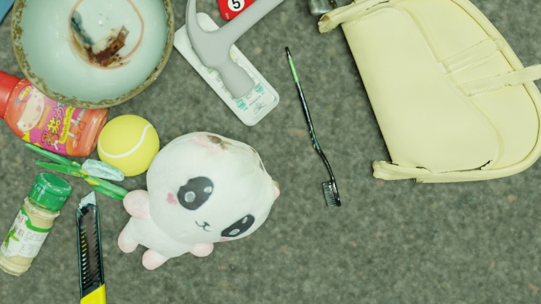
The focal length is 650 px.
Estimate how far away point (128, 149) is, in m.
0.657
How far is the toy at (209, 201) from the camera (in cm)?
67.9
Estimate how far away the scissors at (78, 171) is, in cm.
68.3
